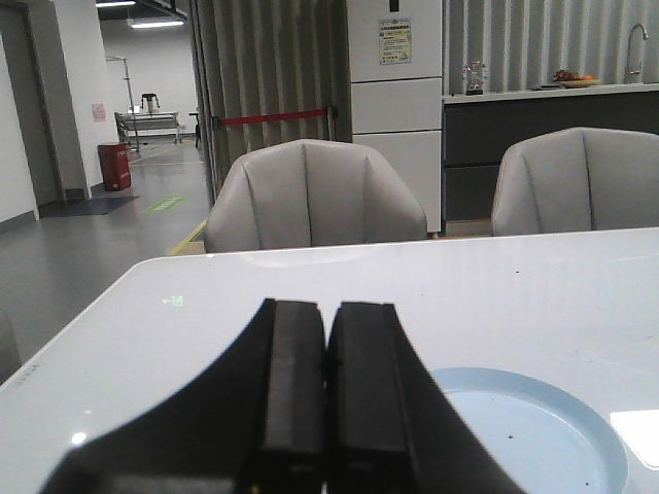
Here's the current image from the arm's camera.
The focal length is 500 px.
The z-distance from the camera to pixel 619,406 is 437 mm.
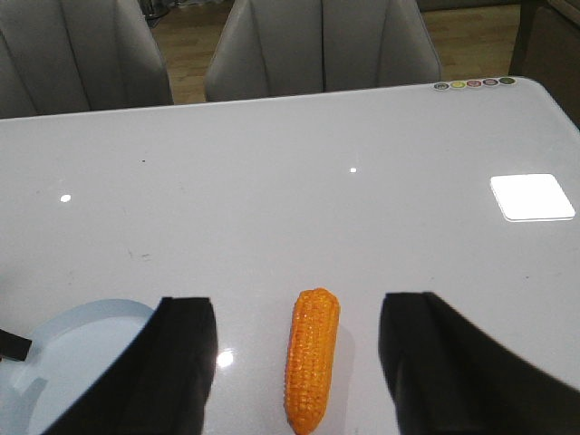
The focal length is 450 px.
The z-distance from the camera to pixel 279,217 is 597 mm.
